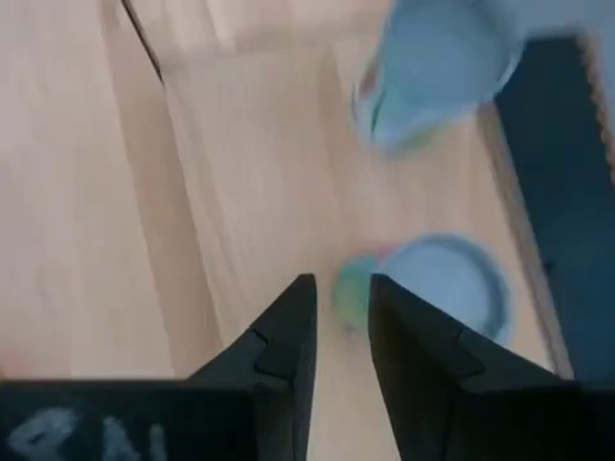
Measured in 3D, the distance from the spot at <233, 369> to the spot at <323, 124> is 9.0 inches.
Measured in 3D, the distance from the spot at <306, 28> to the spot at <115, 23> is 5.7 inches.
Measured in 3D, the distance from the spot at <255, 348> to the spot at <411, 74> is 6.6 inches.
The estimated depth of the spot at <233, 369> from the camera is 2.4 inches.
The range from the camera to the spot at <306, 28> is 12.7 inches.
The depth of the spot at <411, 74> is 7.7 inches.
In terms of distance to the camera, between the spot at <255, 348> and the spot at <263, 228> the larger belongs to the spot at <263, 228>.
